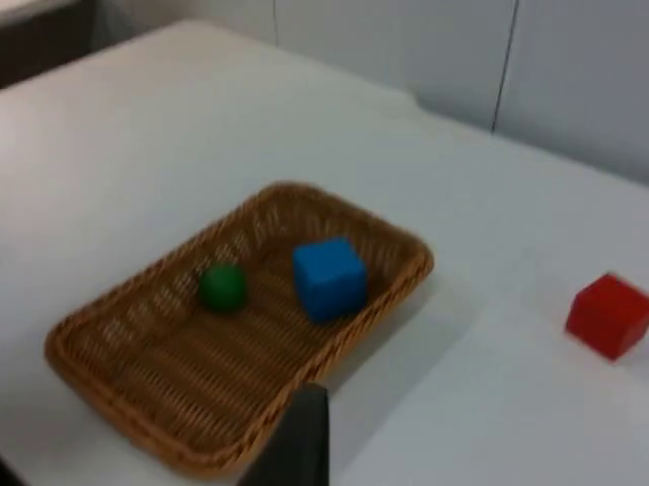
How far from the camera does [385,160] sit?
2.535 ft

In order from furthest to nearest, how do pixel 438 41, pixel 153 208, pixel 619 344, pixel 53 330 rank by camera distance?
pixel 438 41 > pixel 153 208 > pixel 619 344 > pixel 53 330

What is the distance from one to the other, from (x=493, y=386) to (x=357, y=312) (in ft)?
0.431

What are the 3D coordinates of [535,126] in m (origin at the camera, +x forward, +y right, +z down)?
(0.808, 0.276, -0.175)

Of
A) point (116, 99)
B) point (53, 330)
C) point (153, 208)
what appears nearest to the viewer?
point (53, 330)

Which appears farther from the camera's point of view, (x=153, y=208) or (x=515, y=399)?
(x=153, y=208)

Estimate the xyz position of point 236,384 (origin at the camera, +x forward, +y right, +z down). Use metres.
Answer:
(0.501, -0.070, 0.100)

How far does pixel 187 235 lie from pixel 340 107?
336 mm

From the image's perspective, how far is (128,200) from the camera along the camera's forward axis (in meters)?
0.710

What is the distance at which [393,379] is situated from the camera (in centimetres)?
51.4

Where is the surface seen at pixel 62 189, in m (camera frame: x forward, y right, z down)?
(0.728, -0.305, -0.083)

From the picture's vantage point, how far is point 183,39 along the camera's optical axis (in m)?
1.064

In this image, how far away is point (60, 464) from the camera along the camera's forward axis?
460 mm

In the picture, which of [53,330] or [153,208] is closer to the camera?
[53,330]

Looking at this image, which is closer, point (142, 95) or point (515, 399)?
point (515, 399)

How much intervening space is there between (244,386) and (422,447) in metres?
0.147

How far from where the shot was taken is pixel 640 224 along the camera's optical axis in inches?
26.38

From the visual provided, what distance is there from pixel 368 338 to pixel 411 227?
0.560 feet

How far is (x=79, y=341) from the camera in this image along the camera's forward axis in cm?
48.6

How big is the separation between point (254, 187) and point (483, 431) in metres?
0.391

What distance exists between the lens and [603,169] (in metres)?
0.782

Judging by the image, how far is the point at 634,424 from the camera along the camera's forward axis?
48.0 cm

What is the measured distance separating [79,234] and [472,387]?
43.3 cm
